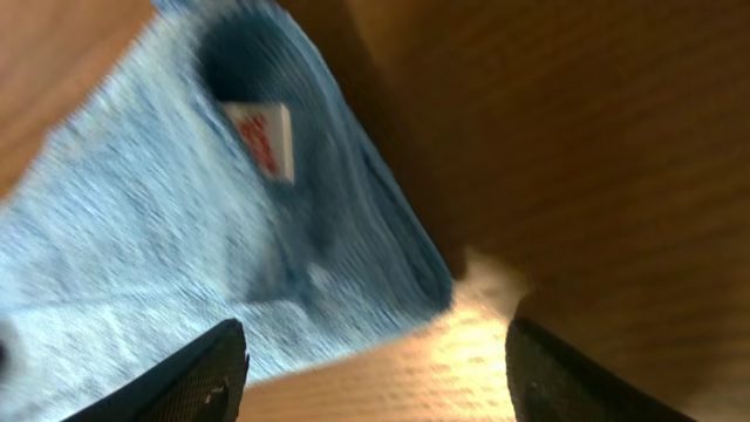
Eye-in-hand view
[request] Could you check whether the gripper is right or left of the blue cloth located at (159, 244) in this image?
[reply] Right
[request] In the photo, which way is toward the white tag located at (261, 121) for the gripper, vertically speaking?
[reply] Up
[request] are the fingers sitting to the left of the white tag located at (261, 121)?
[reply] No
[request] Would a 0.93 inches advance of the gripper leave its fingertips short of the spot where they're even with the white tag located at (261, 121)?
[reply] Yes
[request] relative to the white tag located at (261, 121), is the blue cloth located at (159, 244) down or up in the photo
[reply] Down
